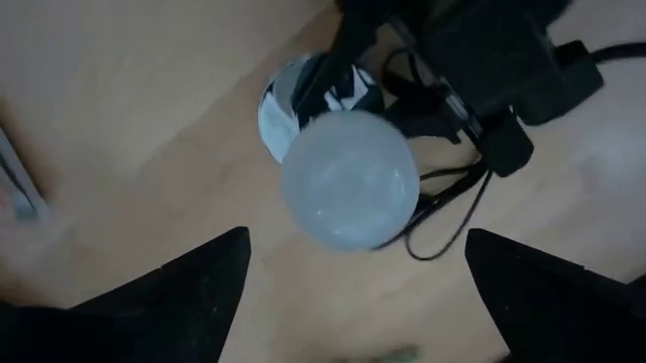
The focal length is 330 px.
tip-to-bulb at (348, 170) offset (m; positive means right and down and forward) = (-0.001, -0.014, +0.028)
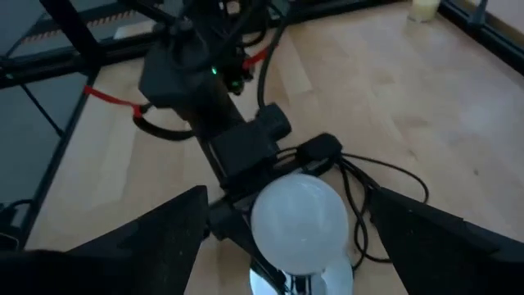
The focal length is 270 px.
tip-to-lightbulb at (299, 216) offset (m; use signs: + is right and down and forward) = (+0.010, +0.037, +0.037)
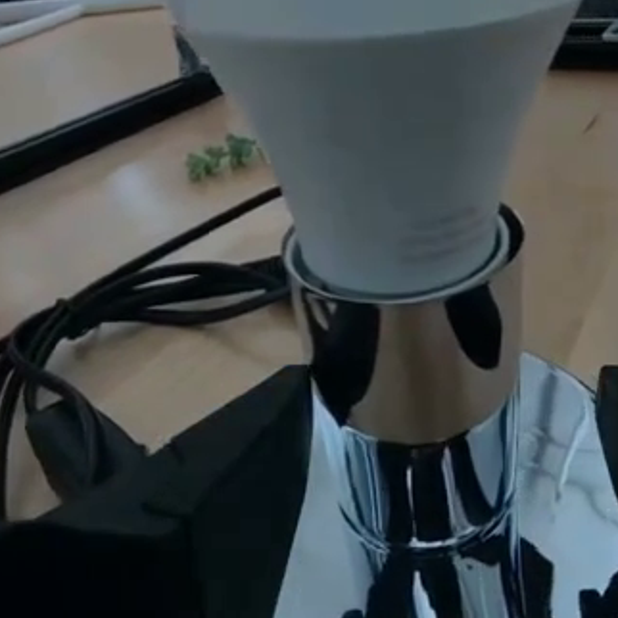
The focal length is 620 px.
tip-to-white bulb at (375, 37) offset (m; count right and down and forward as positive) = (-0.012, -0.057, -0.032)
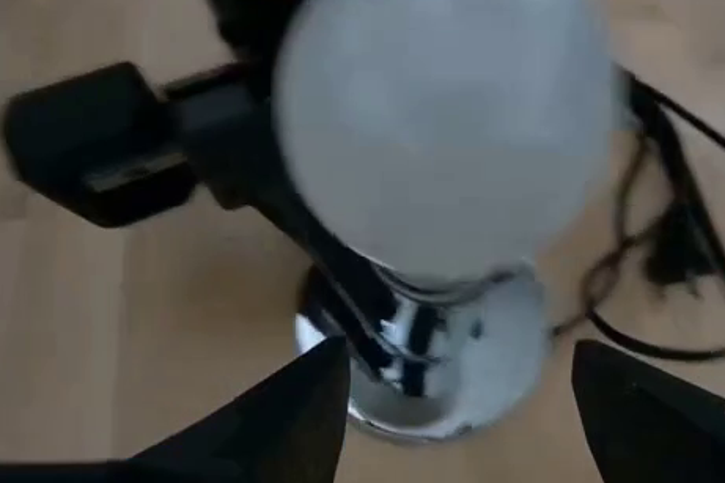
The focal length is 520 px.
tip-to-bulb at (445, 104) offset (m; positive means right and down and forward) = (-0.006, -0.051, -0.015)
